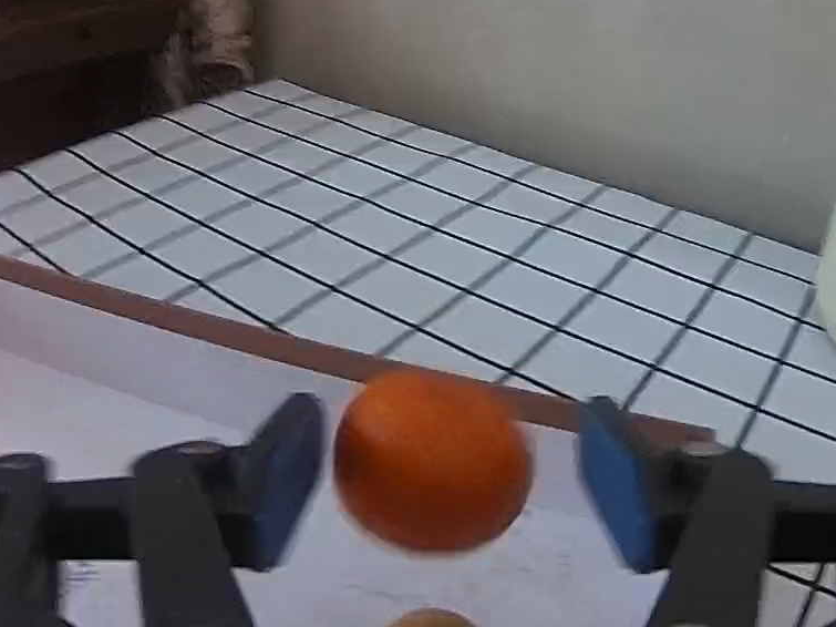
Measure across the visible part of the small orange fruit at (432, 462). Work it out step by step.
Real size: about 3.1 cm
Edges: (412, 550), (452, 377)
Apparent size = sqrt((452 - 412)^2 + (550 - 377)^2) = 178 px
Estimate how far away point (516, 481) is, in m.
0.133
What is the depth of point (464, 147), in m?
0.536
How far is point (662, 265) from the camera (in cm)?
41.8
